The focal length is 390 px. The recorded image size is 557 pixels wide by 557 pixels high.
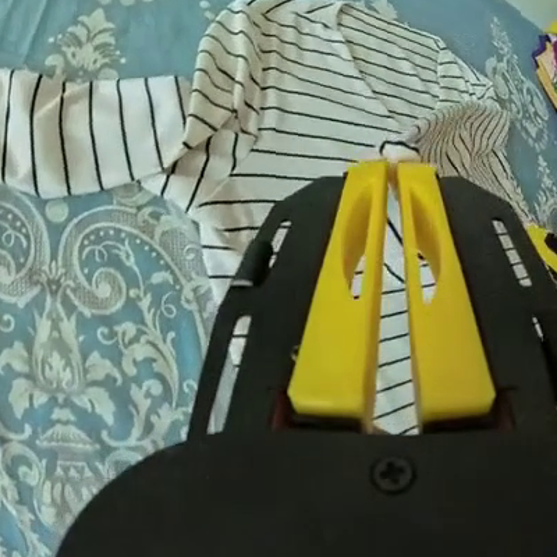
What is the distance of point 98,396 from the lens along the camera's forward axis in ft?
1.46

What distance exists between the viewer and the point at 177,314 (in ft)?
1.63

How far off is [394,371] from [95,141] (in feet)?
1.70

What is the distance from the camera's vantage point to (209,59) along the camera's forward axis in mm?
498

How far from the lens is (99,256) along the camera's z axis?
46.9 cm

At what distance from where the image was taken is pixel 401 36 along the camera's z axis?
753 millimetres

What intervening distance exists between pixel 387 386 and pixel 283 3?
68.3 cm

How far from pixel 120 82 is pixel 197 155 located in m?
0.14

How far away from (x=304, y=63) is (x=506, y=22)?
3.494 ft

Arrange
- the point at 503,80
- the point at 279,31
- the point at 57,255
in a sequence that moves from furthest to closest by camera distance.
the point at 503,80
the point at 279,31
the point at 57,255

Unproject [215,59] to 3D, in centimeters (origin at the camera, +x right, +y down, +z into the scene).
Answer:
(-10.5, -30.1, 50.6)

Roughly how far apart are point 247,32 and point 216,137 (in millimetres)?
185

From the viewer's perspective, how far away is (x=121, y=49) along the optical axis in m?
0.49

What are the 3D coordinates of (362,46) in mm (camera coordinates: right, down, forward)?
(154, -470, 691)

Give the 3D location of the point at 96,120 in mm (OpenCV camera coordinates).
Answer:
(-236, -178, 448)

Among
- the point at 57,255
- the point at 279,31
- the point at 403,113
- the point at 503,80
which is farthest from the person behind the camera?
the point at 503,80

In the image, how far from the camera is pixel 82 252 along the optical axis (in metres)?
0.46

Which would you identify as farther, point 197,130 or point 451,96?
point 451,96

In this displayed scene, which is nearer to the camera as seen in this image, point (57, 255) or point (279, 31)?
point (57, 255)

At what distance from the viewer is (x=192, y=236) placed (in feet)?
1.71

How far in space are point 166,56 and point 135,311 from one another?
36.0cm

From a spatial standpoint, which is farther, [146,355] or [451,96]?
[451,96]

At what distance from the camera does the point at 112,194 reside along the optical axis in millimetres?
480
